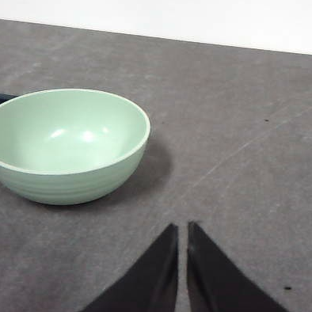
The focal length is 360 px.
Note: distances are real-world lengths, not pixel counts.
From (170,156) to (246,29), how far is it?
1.350ft

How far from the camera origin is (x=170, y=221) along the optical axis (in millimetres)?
292

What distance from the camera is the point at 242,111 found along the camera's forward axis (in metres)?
0.46

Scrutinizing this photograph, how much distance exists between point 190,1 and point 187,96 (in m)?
0.27

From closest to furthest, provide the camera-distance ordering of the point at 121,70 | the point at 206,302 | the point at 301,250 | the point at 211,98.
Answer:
the point at 206,302 < the point at 301,250 < the point at 211,98 < the point at 121,70

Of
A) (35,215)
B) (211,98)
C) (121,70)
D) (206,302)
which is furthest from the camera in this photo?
(121,70)

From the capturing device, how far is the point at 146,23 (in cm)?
68.9

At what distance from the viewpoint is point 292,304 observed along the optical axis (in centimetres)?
23.3

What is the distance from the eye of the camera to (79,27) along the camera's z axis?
0.71m

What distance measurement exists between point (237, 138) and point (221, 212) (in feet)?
0.41

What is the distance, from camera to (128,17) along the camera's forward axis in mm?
689

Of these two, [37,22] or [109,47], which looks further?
[37,22]

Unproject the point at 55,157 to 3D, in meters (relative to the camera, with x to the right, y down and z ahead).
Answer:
(-0.098, 0.001, 0.357)

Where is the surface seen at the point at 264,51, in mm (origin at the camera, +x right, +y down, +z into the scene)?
(208, -202, 674)

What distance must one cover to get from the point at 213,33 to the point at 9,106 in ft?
1.52

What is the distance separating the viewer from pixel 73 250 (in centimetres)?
26.5

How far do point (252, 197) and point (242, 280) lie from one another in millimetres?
245

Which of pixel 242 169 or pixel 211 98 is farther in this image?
pixel 211 98

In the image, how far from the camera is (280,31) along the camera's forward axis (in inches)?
25.85

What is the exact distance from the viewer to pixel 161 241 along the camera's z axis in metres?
0.11

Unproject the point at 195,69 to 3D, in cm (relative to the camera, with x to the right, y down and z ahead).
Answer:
(6.4, -13.9, 57.2)

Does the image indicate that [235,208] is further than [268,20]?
No

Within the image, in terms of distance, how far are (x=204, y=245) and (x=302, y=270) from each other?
7.29 inches
